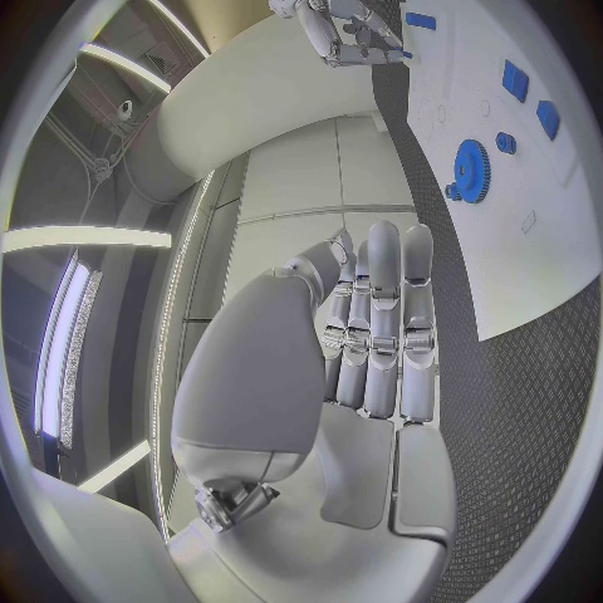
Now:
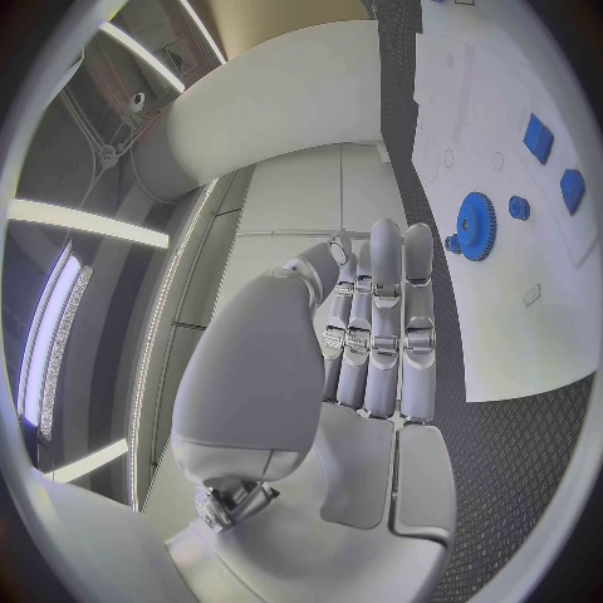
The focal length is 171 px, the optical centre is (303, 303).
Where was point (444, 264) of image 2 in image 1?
[446, 215]
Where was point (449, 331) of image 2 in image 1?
[456, 278]
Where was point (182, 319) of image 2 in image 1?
[192, 315]
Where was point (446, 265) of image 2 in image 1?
[448, 215]
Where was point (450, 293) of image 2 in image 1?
[454, 241]
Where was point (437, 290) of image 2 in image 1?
[442, 242]
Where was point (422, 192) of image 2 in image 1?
[420, 151]
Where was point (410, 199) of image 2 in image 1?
[408, 160]
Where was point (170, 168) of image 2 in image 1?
[165, 170]
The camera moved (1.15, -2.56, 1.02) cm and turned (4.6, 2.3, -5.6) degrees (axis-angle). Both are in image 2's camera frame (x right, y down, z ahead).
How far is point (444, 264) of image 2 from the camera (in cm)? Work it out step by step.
Same point in image 1: (446, 215)
Lens distortion: too large to triangulate
Depth ≈ 21.3 cm
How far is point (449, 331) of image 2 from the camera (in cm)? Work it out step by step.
Same point in image 1: (456, 278)
Lens distortion: too large to triangulate
Depth ≈ 20.3 cm
